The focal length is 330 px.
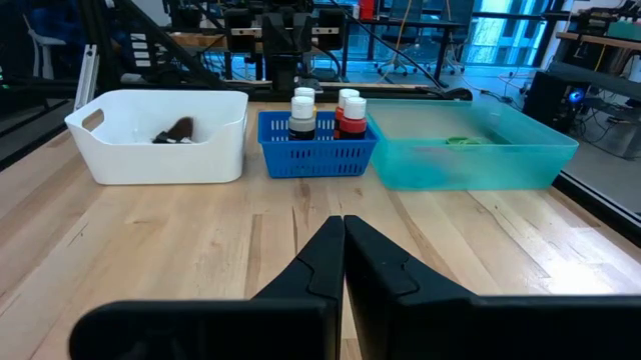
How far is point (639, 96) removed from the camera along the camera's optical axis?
2.411 m

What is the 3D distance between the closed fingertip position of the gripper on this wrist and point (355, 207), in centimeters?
27.3

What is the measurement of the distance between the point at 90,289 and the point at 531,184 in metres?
0.501

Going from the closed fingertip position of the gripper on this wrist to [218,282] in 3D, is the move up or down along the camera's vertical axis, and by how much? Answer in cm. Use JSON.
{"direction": "down", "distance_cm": 6.9}

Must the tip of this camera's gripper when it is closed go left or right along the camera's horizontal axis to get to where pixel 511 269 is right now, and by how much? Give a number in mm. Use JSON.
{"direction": "right", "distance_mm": 170}

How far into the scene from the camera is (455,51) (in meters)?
4.572

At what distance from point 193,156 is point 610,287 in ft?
1.439

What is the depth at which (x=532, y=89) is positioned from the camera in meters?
3.167

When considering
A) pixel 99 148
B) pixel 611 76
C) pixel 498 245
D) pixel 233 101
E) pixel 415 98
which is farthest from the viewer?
pixel 611 76

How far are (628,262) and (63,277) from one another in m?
0.521

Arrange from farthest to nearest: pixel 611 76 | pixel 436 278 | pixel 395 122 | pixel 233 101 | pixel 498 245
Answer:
1. pixel 611 76
2. pixel 395 122
3. pixel 233 101
4. pixel 498 245
5. pixel 436 278

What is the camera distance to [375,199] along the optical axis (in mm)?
394

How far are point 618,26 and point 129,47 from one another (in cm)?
358.1

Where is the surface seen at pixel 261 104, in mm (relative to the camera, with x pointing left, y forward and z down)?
(121, 694, -158)

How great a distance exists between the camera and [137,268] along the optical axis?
282 millimetres

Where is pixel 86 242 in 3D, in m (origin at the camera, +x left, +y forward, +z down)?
(0.221, 0.307, 0.061)

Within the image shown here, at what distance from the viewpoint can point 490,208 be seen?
39.1 centimetres

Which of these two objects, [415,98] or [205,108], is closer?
[205,108]

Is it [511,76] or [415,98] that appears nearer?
[415,98]

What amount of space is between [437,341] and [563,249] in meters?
0.371

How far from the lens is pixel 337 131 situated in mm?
429

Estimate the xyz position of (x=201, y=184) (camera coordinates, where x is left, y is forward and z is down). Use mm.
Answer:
(146, 406, 7)

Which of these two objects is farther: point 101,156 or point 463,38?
point 463,38

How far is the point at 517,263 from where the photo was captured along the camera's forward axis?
0.309 meters

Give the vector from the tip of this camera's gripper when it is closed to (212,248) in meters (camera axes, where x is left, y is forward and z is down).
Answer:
(0.111, 0.200, 0.048)

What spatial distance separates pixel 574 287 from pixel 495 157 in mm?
163

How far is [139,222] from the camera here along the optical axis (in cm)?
33.6
